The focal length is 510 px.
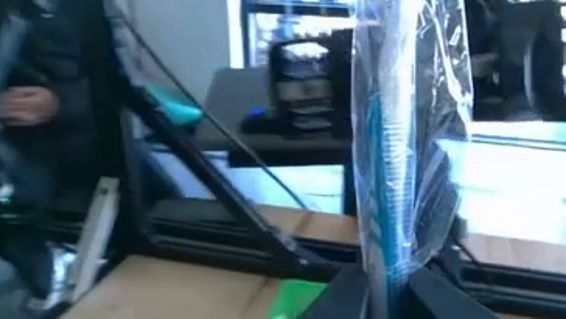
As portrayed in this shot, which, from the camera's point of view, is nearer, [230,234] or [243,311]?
[243,311]

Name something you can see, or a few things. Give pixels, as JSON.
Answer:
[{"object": "clear-wrapped stick", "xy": [394, 148]}]

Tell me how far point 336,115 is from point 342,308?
0.21m

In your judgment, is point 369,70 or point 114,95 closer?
point 369,70

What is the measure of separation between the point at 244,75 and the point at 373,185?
47.94 inches

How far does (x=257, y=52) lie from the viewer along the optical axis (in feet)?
11.62

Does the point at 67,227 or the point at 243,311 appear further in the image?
the point at 67,227

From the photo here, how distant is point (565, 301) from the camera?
1.731ft

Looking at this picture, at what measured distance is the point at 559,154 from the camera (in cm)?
310.1

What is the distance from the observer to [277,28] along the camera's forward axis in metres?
3.44

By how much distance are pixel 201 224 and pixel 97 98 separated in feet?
0.69

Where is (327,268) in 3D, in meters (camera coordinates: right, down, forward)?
(0.054, 0.130, 0.593)

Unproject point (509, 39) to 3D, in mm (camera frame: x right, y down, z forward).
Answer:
(112, -59, 241)

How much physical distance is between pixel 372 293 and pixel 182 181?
2.099 ft

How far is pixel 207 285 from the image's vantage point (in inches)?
24.02

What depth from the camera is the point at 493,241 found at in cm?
66.1

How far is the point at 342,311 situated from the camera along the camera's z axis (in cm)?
7.7

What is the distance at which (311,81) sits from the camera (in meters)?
0.28
